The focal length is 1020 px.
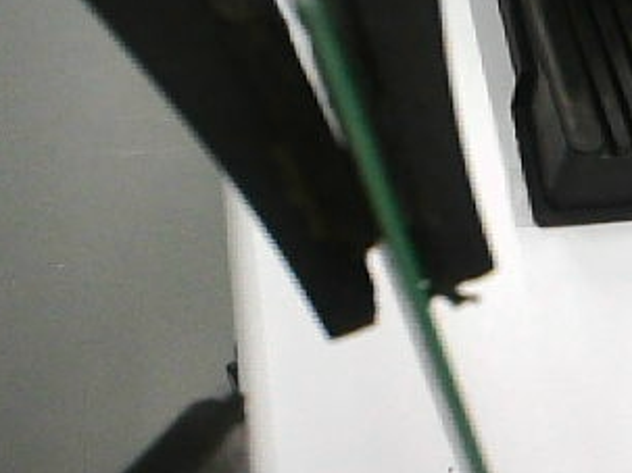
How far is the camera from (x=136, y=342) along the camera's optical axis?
1.11 m

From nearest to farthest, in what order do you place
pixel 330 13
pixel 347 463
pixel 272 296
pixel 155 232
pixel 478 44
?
pixel 330 13 < pixel 347 463 < pixel 272 296 < pixel 478 44 < pixel 155 232

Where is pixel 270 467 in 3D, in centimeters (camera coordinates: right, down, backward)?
(-1.3, 7.0, -32.0)

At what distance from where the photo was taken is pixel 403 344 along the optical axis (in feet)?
1.10

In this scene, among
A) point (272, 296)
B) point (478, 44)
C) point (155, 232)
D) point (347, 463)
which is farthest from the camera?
point (155, 232)

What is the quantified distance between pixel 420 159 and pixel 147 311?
105.8 centimetres

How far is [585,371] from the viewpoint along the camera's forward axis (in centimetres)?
33.3

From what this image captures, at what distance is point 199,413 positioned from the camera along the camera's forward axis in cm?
11.1

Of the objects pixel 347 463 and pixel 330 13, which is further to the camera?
pixel 347 463

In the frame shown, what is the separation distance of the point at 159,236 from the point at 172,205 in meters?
0.04

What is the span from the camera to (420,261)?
0.286 feet

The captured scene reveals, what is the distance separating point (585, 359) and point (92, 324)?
84.4 cm

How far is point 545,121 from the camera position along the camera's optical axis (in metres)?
0.35

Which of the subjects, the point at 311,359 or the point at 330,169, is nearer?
the point at 330,169

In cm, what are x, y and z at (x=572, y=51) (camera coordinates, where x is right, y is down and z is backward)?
(9.0, -6.5, -34.8)

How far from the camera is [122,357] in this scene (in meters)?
1.10

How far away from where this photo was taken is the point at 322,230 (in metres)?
0.09

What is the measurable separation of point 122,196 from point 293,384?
0.88 metres

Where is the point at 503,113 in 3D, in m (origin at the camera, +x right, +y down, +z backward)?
(0.070, -0.046, -0.375)

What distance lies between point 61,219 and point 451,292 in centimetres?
111.4

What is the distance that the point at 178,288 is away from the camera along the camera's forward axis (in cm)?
113.1

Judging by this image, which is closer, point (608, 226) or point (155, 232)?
point (608, 226)

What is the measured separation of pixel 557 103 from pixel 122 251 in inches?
34.07
